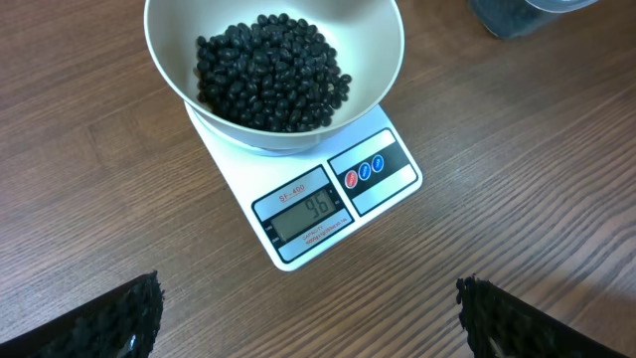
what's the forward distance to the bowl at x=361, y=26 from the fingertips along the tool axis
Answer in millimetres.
Something like 216mm.
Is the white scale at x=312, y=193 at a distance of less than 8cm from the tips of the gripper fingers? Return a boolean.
False
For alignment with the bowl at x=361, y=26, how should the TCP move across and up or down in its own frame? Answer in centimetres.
To center the bowl at x=361, y=26 on the tool axis, the gripper moves 3.4cm to the right and 6.9cm up.
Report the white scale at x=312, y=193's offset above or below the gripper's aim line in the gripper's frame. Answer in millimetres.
The up/down offset of the white scale at x=312, y=193 from the tool axis, in the end effector's frame, is 55mm down.
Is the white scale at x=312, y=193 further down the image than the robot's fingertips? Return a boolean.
False.
